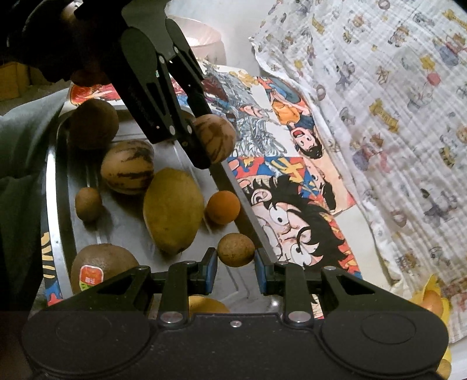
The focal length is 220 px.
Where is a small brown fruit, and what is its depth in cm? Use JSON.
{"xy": [235, 250], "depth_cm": 14.5}
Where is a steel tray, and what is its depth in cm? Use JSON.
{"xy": [55, 187], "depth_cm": 14.7}
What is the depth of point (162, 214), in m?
0.162
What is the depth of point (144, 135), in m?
0.241
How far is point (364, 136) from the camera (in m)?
0.342
